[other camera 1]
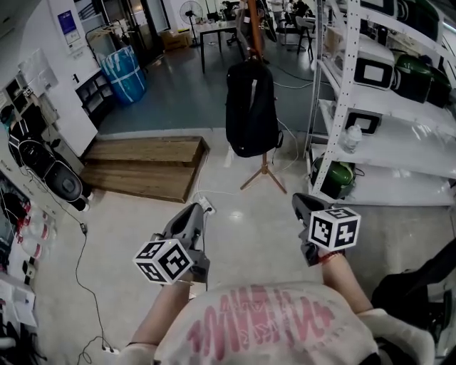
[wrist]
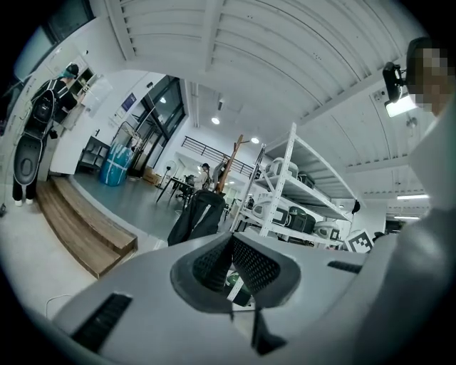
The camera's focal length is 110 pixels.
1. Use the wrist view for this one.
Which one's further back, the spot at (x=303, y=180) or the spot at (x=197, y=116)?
The spot at (x=197, y=116).
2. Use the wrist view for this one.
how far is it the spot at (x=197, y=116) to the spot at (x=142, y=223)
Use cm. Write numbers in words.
Six hundred forty-three centimetres.
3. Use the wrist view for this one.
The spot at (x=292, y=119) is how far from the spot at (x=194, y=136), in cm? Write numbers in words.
Six hundred eleven centimetres.
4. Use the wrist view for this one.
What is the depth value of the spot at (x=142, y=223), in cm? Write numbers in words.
One hundred nineteen centimetres.
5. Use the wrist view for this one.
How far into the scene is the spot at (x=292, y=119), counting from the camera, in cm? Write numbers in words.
One hundred seventy-two centimetres.
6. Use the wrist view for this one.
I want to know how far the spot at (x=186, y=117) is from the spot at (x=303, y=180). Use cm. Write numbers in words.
Six hundred eighty-nine centimetres.
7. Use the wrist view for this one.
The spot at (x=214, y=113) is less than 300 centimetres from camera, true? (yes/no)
No.
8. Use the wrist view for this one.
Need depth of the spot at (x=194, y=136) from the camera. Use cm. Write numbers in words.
Six hundred forty-six centimetres.
